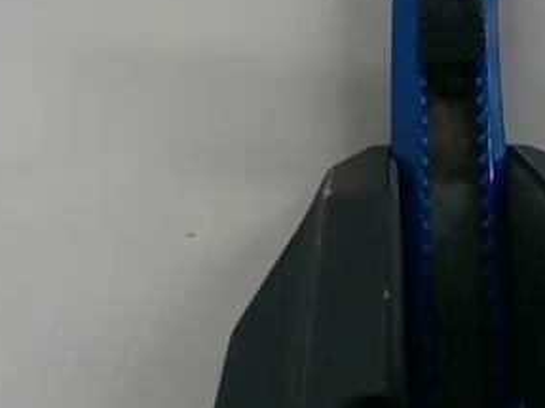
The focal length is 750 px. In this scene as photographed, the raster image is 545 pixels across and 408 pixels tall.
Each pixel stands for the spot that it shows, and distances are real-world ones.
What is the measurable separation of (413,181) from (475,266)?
1.2cm

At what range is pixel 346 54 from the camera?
0.110m

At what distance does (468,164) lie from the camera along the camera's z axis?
8.6cm

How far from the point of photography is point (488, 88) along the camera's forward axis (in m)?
0.089

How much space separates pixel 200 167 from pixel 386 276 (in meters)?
0.047

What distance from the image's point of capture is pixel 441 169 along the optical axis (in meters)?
0.087

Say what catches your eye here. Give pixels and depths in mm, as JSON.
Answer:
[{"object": "cutter", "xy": [445, 48], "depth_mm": 90}]

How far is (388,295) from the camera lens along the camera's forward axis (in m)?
0.065

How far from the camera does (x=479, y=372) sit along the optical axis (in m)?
0.080

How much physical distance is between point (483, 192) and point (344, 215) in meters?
0.020

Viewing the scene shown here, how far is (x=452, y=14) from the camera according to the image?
91mm

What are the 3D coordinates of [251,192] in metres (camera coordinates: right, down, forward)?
(-0.003, -0.002, 0.106)

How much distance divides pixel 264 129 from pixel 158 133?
0.015 meters

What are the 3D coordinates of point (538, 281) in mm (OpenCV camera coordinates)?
(25, 8, 70)

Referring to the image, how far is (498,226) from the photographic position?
0.083m
